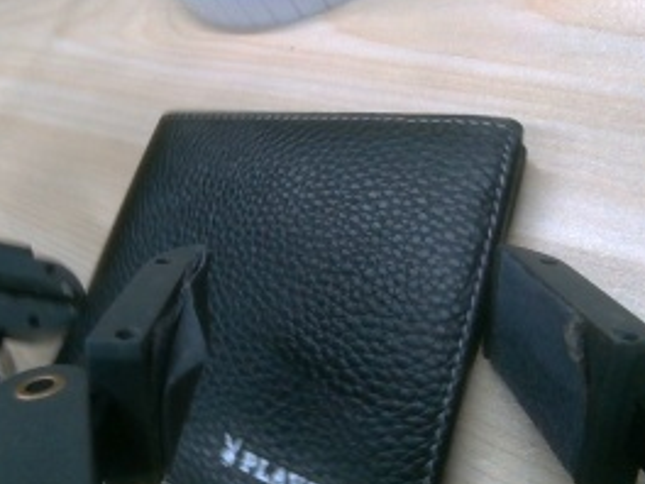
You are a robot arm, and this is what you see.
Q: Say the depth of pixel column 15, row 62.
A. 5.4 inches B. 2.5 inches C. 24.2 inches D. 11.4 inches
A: D
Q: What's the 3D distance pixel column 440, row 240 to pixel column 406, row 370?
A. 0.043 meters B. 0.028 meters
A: B
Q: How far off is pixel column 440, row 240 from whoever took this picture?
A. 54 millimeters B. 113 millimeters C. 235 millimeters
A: B
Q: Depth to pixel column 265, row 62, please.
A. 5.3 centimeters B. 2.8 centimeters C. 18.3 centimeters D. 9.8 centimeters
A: C
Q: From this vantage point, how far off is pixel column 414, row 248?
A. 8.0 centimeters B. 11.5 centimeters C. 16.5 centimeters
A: B
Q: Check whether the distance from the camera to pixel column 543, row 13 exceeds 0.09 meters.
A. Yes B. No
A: A
